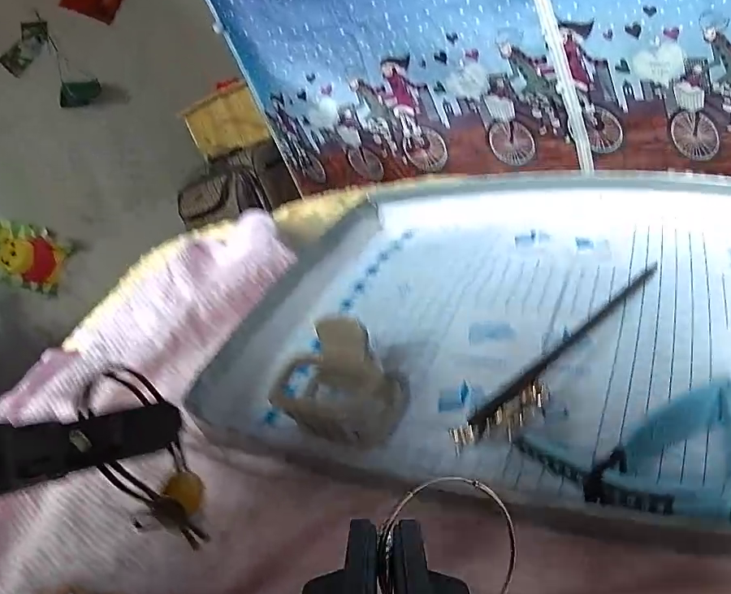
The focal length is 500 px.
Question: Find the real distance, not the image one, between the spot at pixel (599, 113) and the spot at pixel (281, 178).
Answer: 34.1 inches.

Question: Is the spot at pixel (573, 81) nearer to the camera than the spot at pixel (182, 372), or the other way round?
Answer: The spot at pixel (182, 372).

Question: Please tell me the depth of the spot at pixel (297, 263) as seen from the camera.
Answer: 14.5 inches.

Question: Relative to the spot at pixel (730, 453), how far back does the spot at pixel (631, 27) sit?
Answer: 22.1 inches.

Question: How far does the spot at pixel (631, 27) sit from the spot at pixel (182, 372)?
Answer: 34.0 inches.

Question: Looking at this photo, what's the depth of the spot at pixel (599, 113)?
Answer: 32.2 inches.

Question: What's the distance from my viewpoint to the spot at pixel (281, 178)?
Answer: 54.4 inches.

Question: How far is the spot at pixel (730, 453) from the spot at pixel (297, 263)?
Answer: 11.9 inches.

